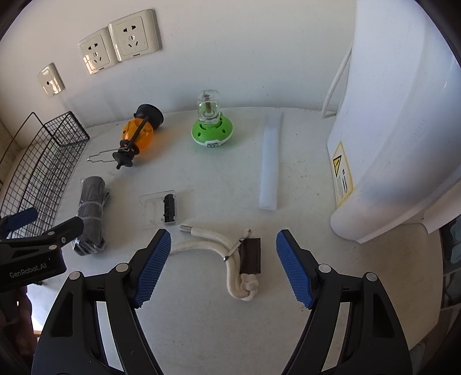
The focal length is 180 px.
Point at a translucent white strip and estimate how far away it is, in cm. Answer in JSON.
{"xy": [269, 161], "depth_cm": 24.2}
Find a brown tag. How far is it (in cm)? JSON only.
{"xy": [250, 256], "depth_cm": 17.1}
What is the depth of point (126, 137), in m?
0.243
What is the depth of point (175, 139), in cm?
28.7
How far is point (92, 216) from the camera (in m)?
0.189
